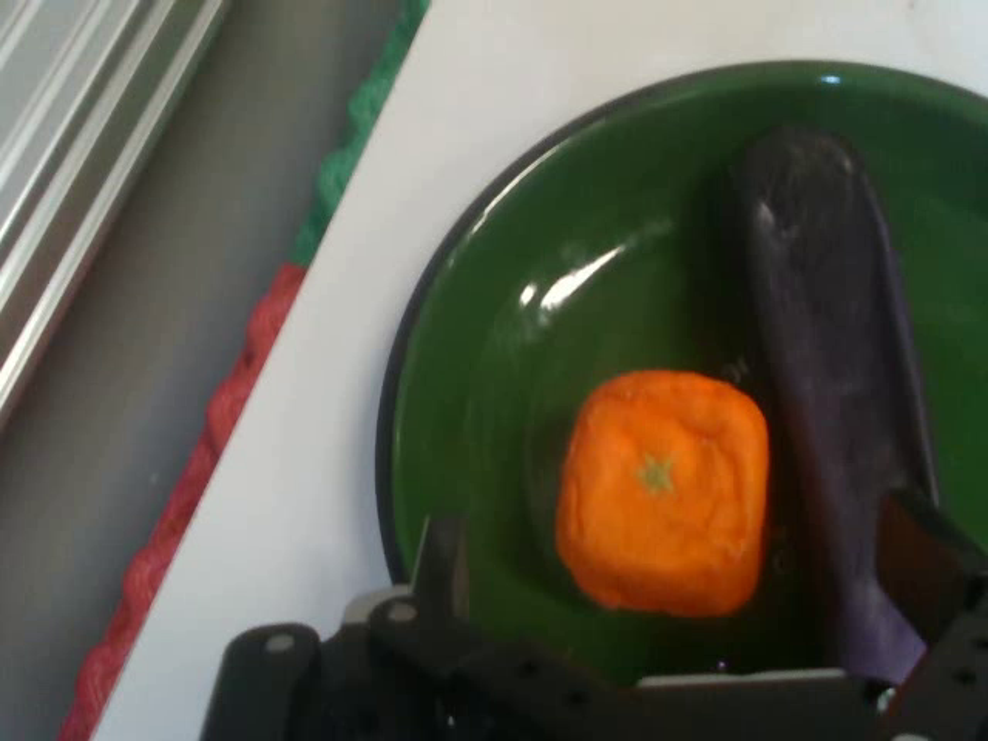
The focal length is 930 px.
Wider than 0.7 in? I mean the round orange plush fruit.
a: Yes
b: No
a: Yes
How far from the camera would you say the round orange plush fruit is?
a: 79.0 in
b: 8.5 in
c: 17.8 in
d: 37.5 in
b: 8.5 in
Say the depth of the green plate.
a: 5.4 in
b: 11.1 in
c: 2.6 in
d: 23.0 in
b: 11.1 in
